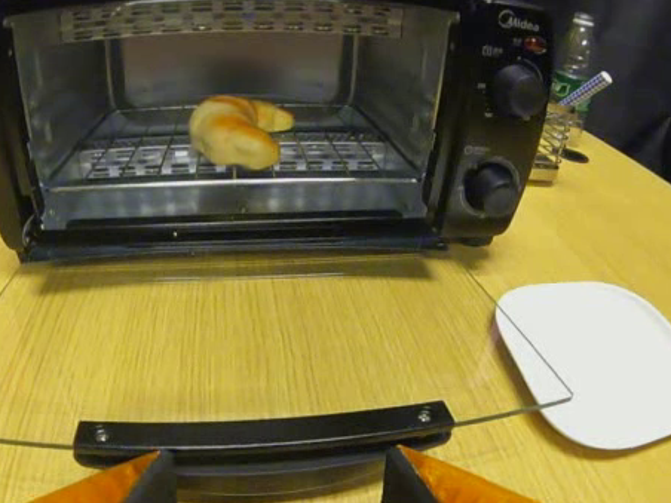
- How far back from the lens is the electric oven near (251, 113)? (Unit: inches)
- about 11.7 in
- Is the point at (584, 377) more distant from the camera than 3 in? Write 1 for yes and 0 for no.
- 1
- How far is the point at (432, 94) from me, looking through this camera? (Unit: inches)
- about 10.1 in
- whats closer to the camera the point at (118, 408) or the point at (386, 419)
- the point at (386, 419)
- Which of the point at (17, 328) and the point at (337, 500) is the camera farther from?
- the point at (17, 328)
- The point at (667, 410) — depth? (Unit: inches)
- about 7.3 in
